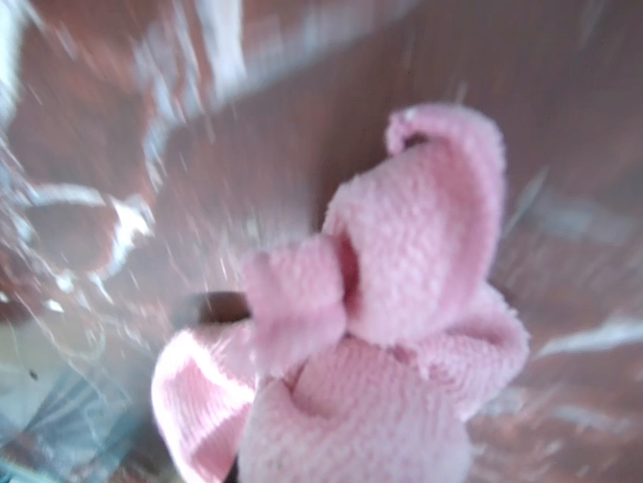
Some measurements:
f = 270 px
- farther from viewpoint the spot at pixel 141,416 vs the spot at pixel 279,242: the spot at pixel 141,416
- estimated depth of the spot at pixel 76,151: 90mm
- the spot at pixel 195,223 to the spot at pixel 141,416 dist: 170mm
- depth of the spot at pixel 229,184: 83mm
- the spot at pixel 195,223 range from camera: 93mm
